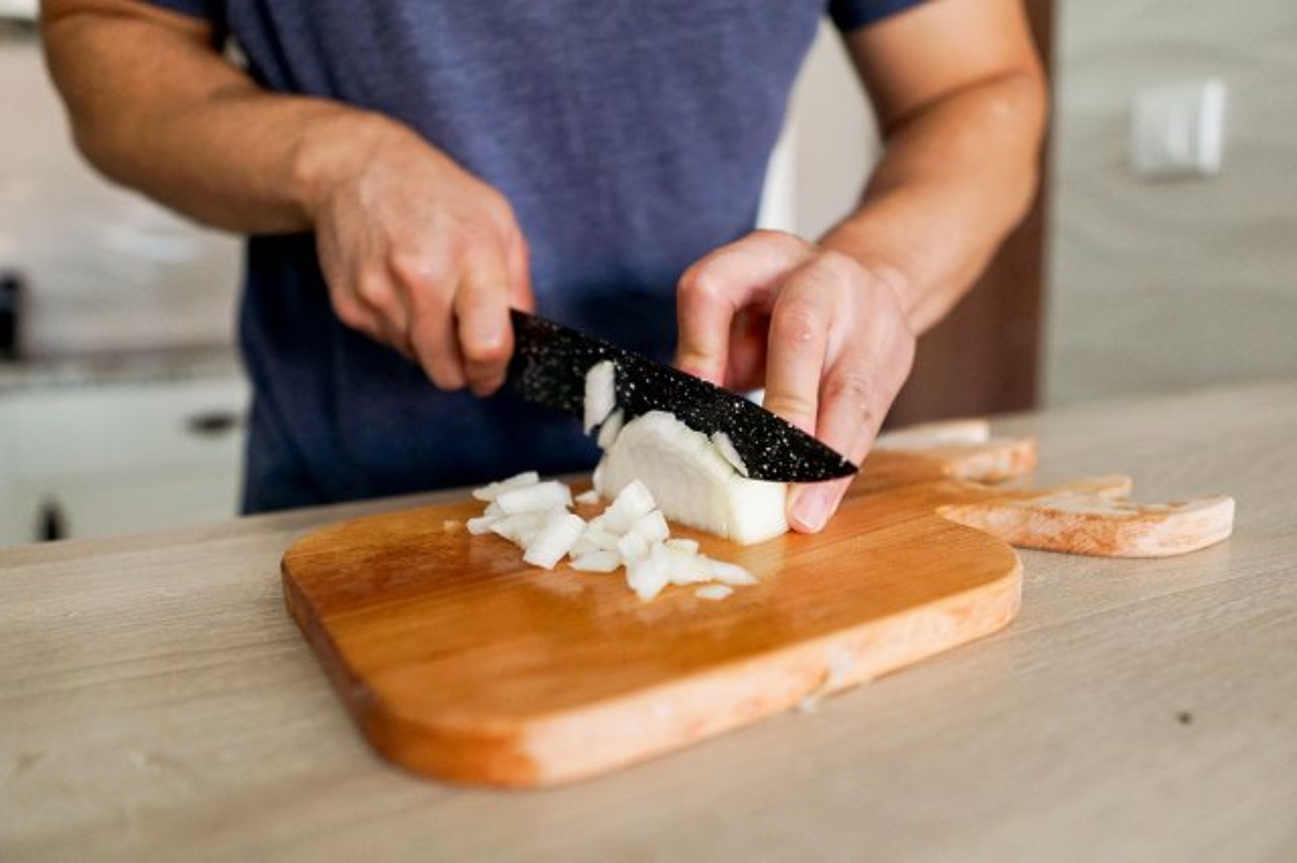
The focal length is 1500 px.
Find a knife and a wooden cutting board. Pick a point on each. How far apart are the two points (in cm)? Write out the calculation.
Knife: at (665, 391), depth ≈ 72.5 cm
Wooden cutting board: at (679, 651), depth ≈ 57.2 cm
Difference across the image ≈ 10.3 cm
Depth difference = 72.5 - 57.2 = 15.3 cm
Total distance = sqrt(difference across the image^2 + depth difference^2) = sqrt(10.3^2 + 15.3^2) = 18.4 cm
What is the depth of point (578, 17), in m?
0.901
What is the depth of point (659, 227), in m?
0.970
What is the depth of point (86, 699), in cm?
58.4
